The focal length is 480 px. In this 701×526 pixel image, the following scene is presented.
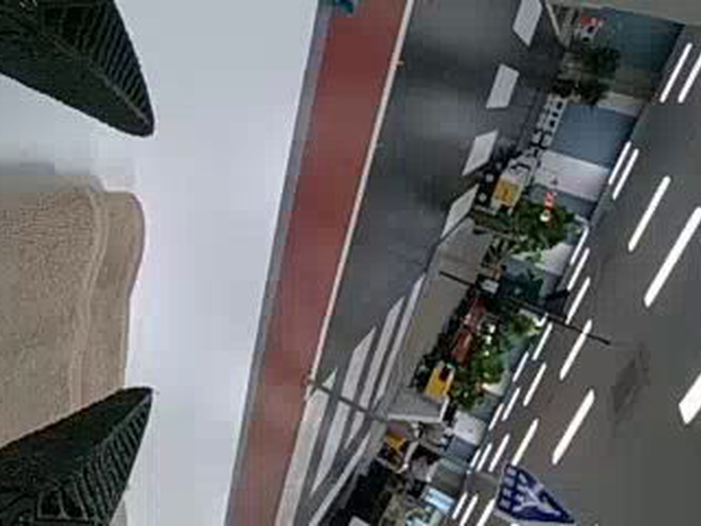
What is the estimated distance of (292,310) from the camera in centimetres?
296.7

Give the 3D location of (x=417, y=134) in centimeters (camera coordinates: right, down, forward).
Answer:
(54.9, -105.5, 390.7)

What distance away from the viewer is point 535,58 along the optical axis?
8651mm

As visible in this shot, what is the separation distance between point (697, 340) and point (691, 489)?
1420mm

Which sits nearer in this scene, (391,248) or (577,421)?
(391,248)

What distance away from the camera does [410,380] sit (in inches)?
383.65

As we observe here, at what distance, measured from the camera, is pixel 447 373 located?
9.266 meters

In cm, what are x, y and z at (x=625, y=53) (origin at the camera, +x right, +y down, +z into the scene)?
(731.2, -557.1, 1257.4)

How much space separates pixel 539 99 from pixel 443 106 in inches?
352.16

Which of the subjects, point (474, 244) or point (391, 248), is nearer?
point (391, 248)

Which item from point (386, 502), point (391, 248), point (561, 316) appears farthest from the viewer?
point (386, 502)

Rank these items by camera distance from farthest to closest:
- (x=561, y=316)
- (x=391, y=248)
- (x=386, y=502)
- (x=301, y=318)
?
1. (x=386, y=502)
2. (x=561, y=316)
3. (x=391, y=248)
4. (x=301, y=318)

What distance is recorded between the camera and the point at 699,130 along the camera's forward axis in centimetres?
683.5

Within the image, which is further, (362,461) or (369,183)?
(362,461)

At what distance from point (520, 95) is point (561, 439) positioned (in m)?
5.870

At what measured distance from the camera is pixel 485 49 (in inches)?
194.47

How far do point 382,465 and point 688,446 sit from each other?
21.693 feet

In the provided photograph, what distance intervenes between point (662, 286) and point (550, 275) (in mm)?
8554

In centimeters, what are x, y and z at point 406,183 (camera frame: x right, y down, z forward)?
(49.3, -70.8, 420.9)

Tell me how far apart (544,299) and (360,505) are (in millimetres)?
5198

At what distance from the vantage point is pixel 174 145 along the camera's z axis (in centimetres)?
36.1

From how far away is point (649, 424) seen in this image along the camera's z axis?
4.370 metres

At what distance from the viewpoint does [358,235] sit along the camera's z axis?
3535mm
